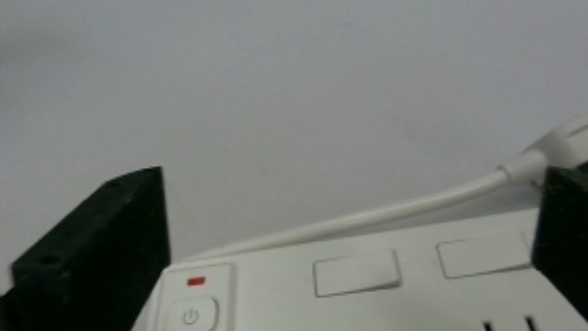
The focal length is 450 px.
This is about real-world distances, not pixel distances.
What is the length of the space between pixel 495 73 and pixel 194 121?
171mm

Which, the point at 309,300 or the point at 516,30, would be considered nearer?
the point at 309,300

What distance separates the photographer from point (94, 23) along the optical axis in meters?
0.373

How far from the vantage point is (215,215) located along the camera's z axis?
0.219 metres

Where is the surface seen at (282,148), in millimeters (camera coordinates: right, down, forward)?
(-6, -9, 238)

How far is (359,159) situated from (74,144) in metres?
0.173

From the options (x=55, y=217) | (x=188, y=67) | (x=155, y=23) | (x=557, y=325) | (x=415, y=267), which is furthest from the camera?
(x=155, y=23)

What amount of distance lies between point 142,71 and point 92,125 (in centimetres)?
5.3

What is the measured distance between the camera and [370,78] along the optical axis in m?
0.261

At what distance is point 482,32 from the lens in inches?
10.53

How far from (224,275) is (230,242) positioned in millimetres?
41

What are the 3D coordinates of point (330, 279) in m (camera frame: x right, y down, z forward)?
(0.013, 0.040, 0.158)

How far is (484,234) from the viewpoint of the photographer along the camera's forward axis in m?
0.157

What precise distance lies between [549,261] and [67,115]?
29.0 cm

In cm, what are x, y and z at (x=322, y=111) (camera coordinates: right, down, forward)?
(1.6, -3.0, 25.1)

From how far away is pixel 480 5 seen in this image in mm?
286

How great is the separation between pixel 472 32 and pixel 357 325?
0.201 m

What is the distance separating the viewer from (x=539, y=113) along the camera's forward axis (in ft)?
0.717

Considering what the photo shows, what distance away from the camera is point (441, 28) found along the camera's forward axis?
10.98 inches

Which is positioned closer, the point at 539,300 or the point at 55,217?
the point at 539,300

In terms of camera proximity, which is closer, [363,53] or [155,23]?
[363,53]

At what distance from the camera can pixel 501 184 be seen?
0.175 metres

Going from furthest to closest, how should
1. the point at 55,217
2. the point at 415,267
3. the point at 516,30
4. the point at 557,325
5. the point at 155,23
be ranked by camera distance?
the point at 155,23 > the point at 516,30 > the point at 55,217 > the point at 415,267 > the point at 557,325
